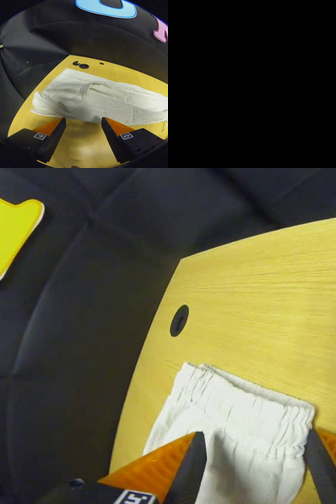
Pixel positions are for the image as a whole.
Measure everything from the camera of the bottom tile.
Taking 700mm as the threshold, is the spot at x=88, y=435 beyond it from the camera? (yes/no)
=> No.
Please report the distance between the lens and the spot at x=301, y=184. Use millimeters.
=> 348
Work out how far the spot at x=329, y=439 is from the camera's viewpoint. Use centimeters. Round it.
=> 10
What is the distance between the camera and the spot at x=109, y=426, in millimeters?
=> 499
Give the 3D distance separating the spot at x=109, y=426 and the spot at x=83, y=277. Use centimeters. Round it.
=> 35
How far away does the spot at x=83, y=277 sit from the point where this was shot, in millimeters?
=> 455
